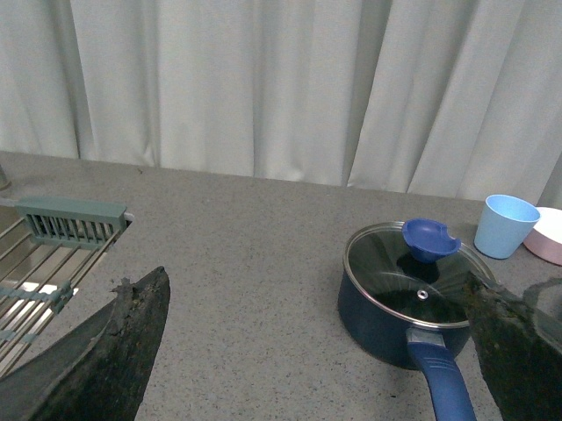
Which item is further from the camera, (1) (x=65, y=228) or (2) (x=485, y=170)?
(2) (x=485, y=170)

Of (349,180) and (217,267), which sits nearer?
(217,267)

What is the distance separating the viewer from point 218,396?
1.141 ft

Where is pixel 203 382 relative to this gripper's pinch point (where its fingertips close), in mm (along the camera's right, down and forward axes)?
(-90, 153, 256)

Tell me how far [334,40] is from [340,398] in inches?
20.51

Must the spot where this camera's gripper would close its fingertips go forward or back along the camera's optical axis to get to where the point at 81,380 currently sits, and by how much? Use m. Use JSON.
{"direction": "back", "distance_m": 0.039}

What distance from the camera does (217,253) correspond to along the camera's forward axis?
52.9 centimetres

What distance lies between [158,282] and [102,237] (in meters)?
0.61

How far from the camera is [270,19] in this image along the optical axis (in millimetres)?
589

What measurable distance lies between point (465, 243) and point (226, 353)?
443mm

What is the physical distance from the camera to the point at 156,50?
63.1cm

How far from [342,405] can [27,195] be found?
65.5 centimetres

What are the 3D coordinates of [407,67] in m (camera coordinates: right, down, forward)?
(0.213, -0.250, 0.582)

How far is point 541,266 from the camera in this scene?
55.7 centimetres

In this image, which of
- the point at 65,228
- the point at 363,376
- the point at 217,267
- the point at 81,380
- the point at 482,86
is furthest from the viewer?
the point at 65,228

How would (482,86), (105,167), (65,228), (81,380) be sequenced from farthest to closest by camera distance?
(105,167)
(65,228)
(482,86)
(81,380)

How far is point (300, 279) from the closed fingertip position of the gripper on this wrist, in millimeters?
399

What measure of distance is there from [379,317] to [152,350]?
308 mm

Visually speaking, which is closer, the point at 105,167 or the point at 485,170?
the point at 485,170

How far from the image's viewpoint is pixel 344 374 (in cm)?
37.7

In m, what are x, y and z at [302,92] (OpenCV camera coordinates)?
(0.040, -0.226, 0.640)

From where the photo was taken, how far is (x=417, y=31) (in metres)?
0.55

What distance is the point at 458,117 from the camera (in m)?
0.61

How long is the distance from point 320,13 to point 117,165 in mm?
511

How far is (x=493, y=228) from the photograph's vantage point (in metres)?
0.54

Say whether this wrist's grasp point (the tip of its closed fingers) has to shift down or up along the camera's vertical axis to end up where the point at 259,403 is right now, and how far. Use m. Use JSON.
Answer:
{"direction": "down", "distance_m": 0.167}

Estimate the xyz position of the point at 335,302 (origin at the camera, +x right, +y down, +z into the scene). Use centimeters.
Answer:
(7.3, 11.4, 46.4)
